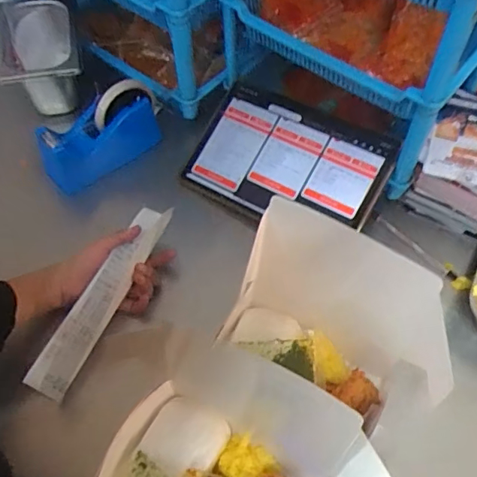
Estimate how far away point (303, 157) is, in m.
0.674
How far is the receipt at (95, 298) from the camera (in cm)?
56.7
